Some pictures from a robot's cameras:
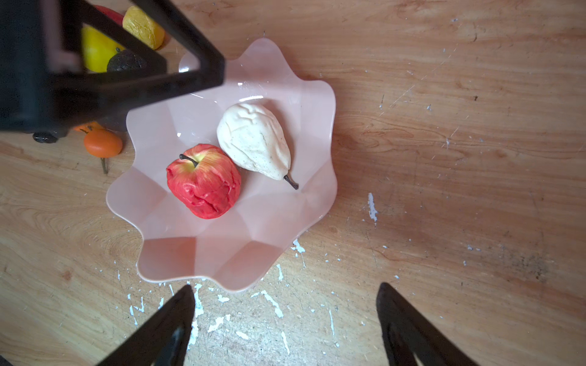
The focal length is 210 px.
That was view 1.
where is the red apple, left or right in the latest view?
Left.
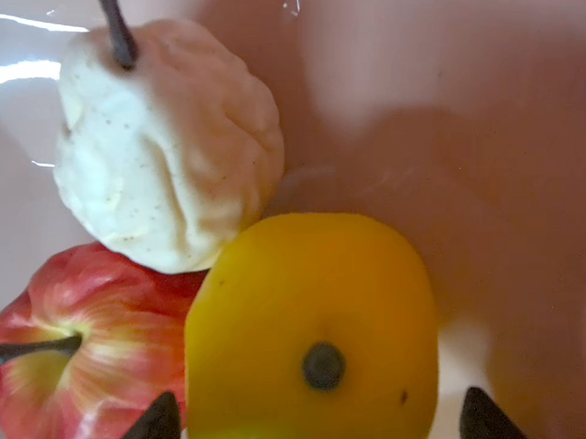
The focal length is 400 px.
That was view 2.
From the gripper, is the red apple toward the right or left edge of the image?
Left.
